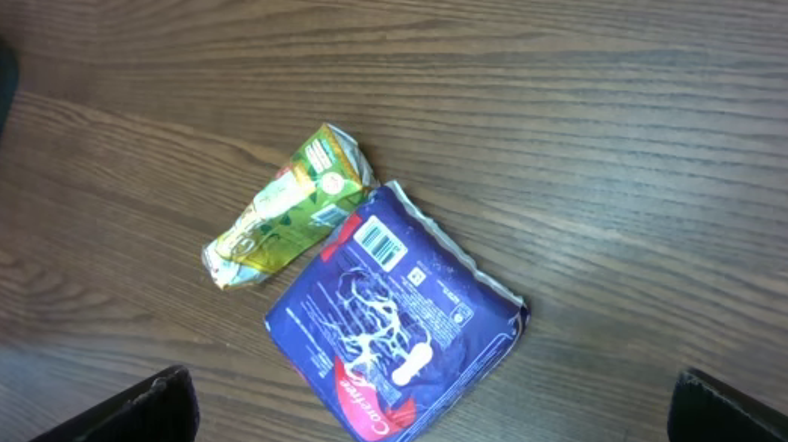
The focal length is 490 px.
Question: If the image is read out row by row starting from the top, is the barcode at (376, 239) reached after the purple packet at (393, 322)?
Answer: no

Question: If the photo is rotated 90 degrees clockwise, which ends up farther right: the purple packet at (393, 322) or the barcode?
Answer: the barcode

